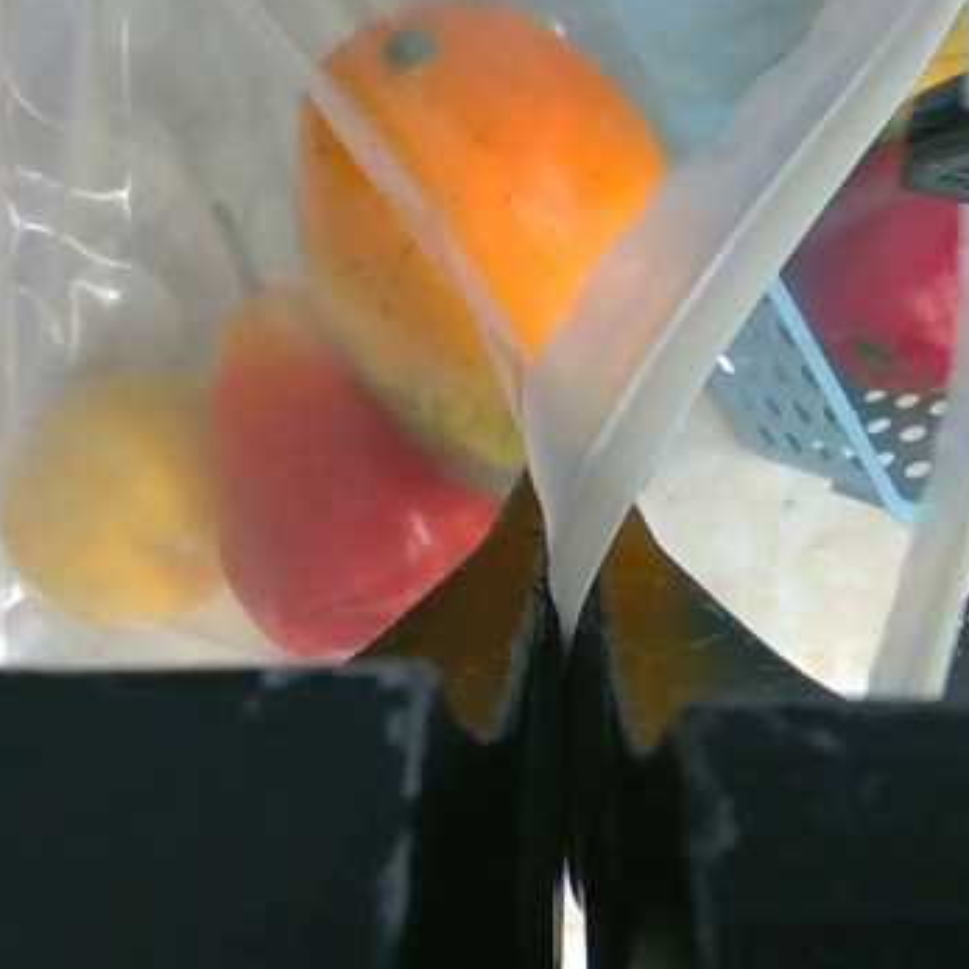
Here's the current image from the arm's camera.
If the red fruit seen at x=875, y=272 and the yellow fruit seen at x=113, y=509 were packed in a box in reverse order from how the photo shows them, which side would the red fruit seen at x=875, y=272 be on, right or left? Left
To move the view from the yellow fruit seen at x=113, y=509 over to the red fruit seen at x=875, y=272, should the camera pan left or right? Right
